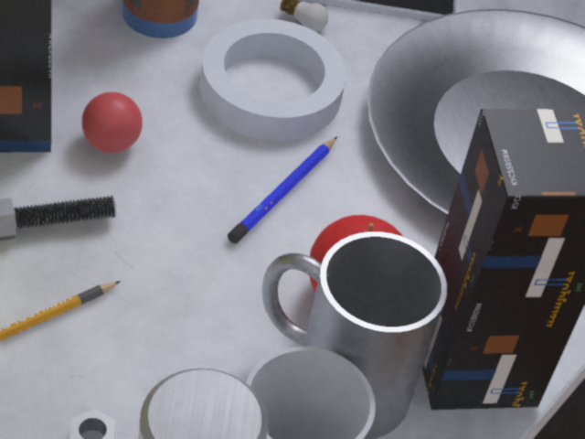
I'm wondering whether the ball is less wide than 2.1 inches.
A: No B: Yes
B: Yes
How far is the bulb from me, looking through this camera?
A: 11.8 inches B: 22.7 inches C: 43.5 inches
C: 43.5 inches
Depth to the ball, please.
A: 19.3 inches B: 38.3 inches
B: 38.3 inches
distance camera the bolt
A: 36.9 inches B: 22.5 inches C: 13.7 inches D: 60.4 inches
A: 36.9 inches
